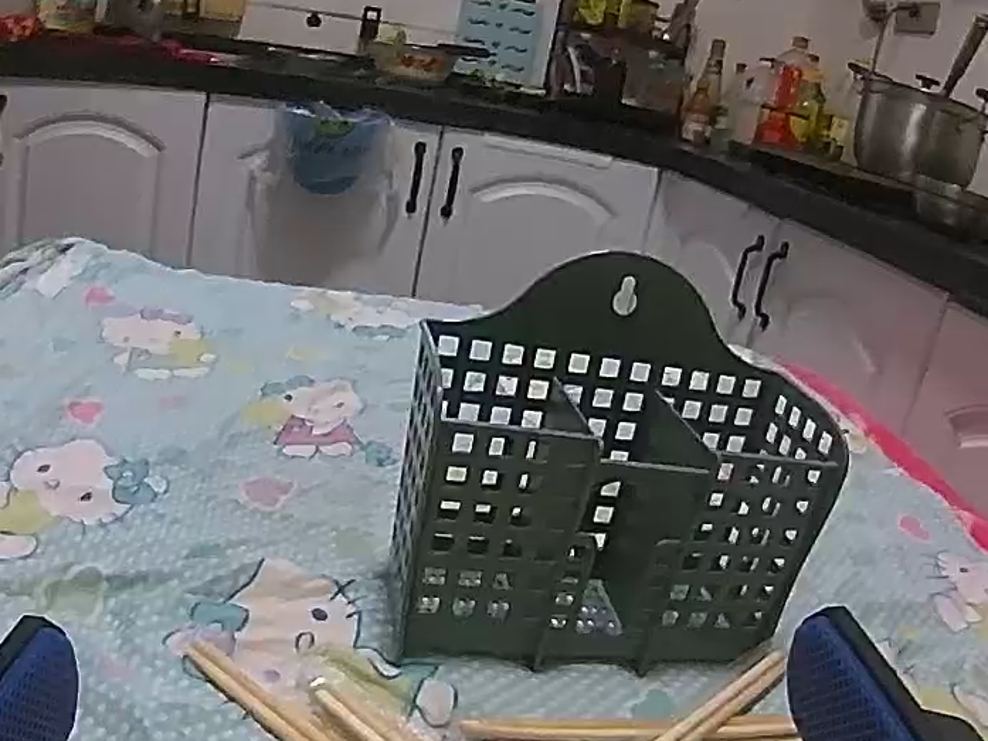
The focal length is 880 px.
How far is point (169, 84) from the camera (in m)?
1.40
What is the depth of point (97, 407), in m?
0.51
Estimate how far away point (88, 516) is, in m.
0.40
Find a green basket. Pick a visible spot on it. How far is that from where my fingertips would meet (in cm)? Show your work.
Where the fingertips would meet: pixel (417, 622), depth ≈ 13.1 cm
Green basket: pixel (614, 492), depth ≈ 35.2 cm
Forward = object depth - fingertip depth = 35.2 - 13.1 = 22.1 cm
Right of the fingertips ≈ 8.1 cm
Down from the fingertips ≈ 0.5 cm
Total distance = sqrt(forward^2 + right^2 + down^2) = sqrt(22.1^2 + 8.1^2 + 0.5^2) = 23.5 cm
